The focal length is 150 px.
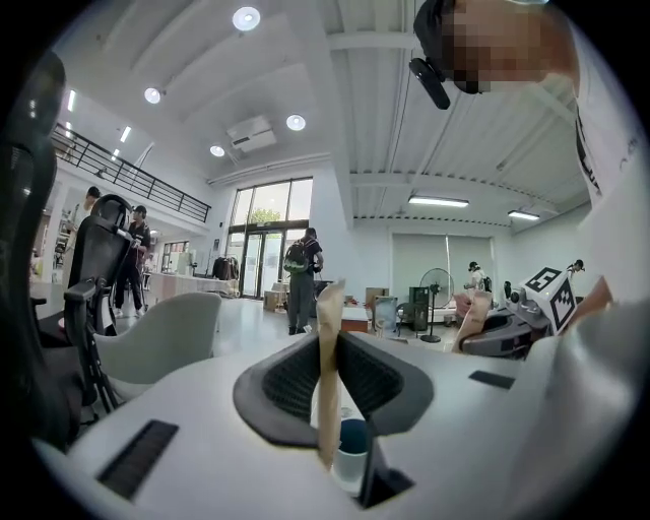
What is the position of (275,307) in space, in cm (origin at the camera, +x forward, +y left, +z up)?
(356.2, 121.0, -119.3)

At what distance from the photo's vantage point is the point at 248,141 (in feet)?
12.84

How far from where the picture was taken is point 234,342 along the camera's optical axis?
5.270ft

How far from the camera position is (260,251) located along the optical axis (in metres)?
4.85

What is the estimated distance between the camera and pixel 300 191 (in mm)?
4949

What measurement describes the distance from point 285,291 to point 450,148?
13.805 feet

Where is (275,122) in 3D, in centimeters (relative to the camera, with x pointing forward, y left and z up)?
(346.6, 143.2, 394.8)

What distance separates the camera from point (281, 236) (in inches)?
189.50

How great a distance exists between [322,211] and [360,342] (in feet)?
14.90

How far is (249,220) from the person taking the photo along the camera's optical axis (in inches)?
202.21

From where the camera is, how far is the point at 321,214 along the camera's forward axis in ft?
14.38

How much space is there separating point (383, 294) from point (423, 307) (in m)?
1.01

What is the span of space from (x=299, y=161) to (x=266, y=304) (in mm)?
4415

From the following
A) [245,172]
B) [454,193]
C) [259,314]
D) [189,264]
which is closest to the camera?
[454,193]

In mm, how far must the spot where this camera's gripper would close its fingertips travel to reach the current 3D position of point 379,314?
3496

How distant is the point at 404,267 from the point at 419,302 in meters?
0.98

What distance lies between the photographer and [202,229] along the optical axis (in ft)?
16.15

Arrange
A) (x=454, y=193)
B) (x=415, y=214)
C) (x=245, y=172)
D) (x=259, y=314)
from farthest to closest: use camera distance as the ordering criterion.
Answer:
(x=245, y=172)
(x=415, y=214)
(x=259, y=314)
(x=454, y=193)

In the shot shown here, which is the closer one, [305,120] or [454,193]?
[454,193]

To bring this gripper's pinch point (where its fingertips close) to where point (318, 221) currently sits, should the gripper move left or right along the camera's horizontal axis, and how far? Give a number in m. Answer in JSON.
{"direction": "left", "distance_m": 0.207}

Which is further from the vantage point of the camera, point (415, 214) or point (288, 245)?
point (288, 245)

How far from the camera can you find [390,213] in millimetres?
3667

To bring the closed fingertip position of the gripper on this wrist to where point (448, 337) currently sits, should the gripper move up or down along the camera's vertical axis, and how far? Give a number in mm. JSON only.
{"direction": "down", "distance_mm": 1607}

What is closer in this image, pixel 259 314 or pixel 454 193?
pixel 454 193

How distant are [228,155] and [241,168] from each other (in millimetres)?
846

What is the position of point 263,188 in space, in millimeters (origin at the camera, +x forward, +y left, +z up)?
(5317, 2345, 2673)

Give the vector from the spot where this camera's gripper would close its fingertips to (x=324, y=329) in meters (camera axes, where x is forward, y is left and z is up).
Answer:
(-0.024, 0.008, 0.011)
